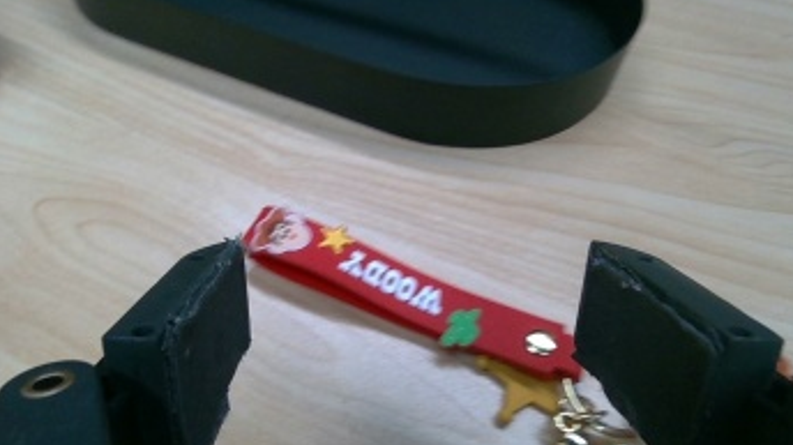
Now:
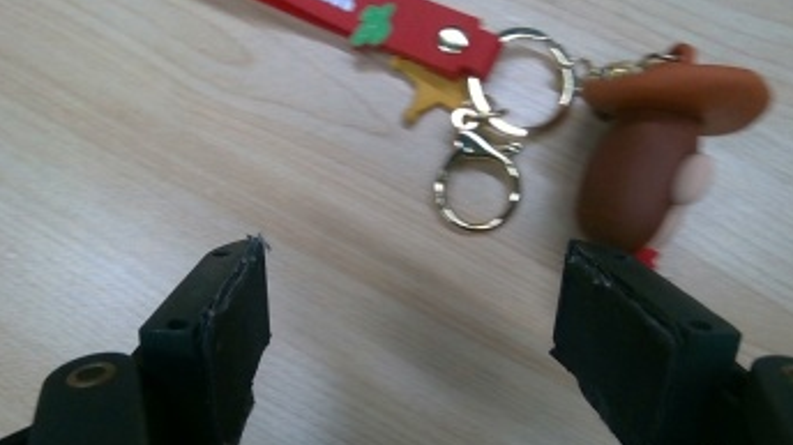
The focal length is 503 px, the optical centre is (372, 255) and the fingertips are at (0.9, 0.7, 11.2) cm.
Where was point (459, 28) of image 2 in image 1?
[545, 333]
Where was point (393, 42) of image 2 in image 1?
[482, 343]
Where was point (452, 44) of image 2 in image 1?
[541, 348]
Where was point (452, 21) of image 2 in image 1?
[537, 326]
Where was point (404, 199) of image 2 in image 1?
out of view
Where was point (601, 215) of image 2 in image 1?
out of view
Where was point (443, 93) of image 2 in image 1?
[535, 393]
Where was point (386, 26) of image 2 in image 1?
[474, 329]
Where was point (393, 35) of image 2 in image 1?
[481, 337]
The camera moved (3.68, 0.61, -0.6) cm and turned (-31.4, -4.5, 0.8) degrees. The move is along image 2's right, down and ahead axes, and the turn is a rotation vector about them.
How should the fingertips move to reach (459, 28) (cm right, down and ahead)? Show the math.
In image 1: (545, 333)
Lens distortion: small
With the camera's turn undone = (545, 333) rotated by (31.4, 4.5, -0.8) degrees = (605, 40)
Disparity in x = 605 - 459 = 146 px
Pixels from centre = 605 - 372 = 233 px
Depth = (focal length × move right - pixels from centre × move ahead) / disparity = (503 × 3.68 - 233 × (-0.6)) / 146 = (1851.04 - (-139.8)) / 146 = 1990.84 / 146 = 13.6 cm
Right of the camera = (x - centre x) × depth / focal length = (459 - 372) × 13.6 / 503 = 2.4 cm
Down from the camera = (y - centre y) × depth / focal length = (28 - 255) × 13.6 / 503 = -6.1 cm
From the fingertips = (right, down, depth) - fingertips = (2.4, -6.1, 13.6) - (0.9, 0.7, 11.2) = (1.5, -6.8, 2.4) cm
If I closed now, would that point be between the fingertips? no
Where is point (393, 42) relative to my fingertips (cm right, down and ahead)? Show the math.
In image 1: (482, 343)
Lens distortion: small
With the camera's turn undone = (482, 343) rotated by (31.4, 4.5, -0.8) degrees = (532, 54)
Disparity in x = 532 - 393 = 139 px
Pixels from centre = 532 - 372 = 160 px
Depth = (focal length × move right - pixels from centre × move ahead) / disparity = (503 × 3.68 - 160 × (-0.6)) / 139 = (1851.04 - (-96)) / 139 = 1947.04 / 139 = 14.0 cm
Right of the camera = (x - centre x) × depth / focal length = (393 - 372) × 14.0 / 503 = 0.6 cm
Down from the camera = (y - centre y) × depth / focal length = (42 - 255) × 14.0 / 503 = -5.9 cm
From the fingertips = (right, down, depth) - fingertips = (0.6, -5.9, 14.0) - (0.9, 0.7, 11.2) = (-0.3, -6.6, 2.8) cm
If I closed now, would that point be between the fingertips? no
